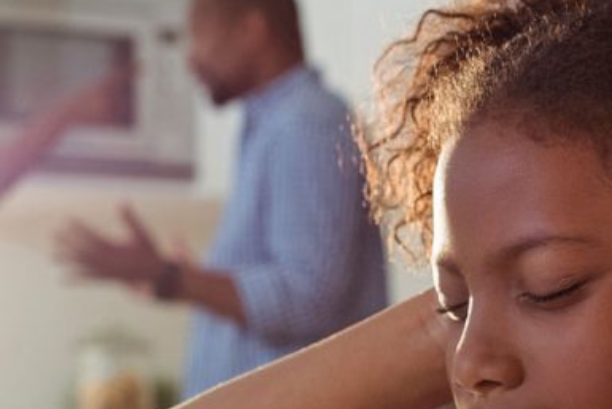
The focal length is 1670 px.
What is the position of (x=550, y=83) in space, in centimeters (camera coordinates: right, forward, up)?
(11, 77, 6)

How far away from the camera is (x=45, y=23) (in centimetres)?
396

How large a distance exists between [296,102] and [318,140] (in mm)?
81

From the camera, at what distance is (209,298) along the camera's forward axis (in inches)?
84.1

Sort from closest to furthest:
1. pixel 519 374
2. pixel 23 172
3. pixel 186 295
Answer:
pixel 519 374 < pixel 186 295 < pixel 23 172

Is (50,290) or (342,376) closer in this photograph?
(342,376)

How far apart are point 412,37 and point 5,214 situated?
10.3ft

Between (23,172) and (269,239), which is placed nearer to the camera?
(269,239)

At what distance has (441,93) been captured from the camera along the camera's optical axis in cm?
87

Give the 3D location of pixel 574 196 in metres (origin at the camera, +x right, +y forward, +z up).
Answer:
(0.12, 0.72, 0.00)

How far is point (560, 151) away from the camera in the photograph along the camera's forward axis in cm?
74

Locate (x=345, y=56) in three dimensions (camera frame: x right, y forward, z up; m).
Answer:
(0.09, 3.73, 0.33)

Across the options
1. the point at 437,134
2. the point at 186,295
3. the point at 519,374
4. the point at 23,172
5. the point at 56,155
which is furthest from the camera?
the point at 56,155

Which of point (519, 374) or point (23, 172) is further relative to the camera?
point (23, 172)

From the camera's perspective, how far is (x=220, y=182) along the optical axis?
4.22 m

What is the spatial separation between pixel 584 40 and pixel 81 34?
3.30 meters

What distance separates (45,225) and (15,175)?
52.6 inches

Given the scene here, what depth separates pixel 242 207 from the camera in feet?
7.41

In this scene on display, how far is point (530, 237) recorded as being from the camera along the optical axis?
0.72m

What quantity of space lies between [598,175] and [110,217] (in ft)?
11.4

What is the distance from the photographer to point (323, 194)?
7.01 ft

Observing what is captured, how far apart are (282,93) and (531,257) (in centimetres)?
157

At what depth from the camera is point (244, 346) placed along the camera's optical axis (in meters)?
2.24
